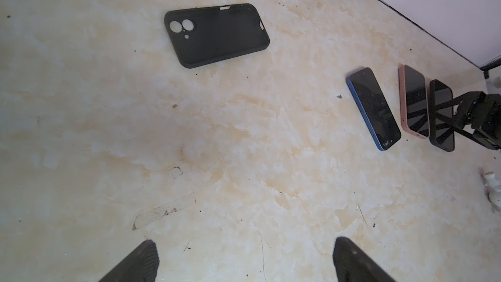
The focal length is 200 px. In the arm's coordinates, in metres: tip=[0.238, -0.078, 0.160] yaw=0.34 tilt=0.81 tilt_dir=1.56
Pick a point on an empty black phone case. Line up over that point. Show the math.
Empty black phone case: pixel (216, 33)
Spot straight below the gripper: (198, 222)
Gap right in the image ≈ 0.011 m
Gap up in the image ≈ 0.243 m
Image right, in the arm's axes = (cos(yaw), sin(yaw)) = (cos(0.34), sin(0.34)) = (0.943, 0.333)
Image up, in the arm's axes = (-sin(yaw), cos(yaw)) = (-0.333, 0.943)
Move = gap right × image right + gap up × image up = 0.011 × (0.943, 0.333) + 0.243 × (-0.333, 0.943) = (-0.071, 0.233) m
New position = tip + move = (0.238, -0.078) + (-0.071, 0.233) = (0.167, 0.155) m
Distance to move = √((-0.071)² + 0.233²) = 0.244 m
Lined up before moving (within 0.02 m)? 0.244 ≥ 0.02, so no
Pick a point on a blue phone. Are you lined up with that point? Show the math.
Blue phone: pixel (373, 109)
Spot straight below the gripper: (198, 222)
Gap right in the image ≈ 0.312 m
Gap up in the image ≈ 0.175 m
Image right, in the arm's axes = (cos(yaw), sin(yaw)) = (cos(0.34), sin(0.34)) = (0.943, 0.333)
Image up, in the arm's axes = (-sin(yaw), cos(yaw)) = (-0.333, 0.943)
Move = gap right × image right + gap up × image up = 0.312 × (0.943, 0.333) + 0.175 × (-0.333, 0.943) = (0.236, 0.269) m
New position = tip + move = (0.238, -0.078) + (0.236, 0.269) = (0.474, 0.191) m
Distance to move = √(0.236² + 0.269²) = 0.358 m
Lined up (within 0.02 m)? 0.358 ≥ 0.02, so no
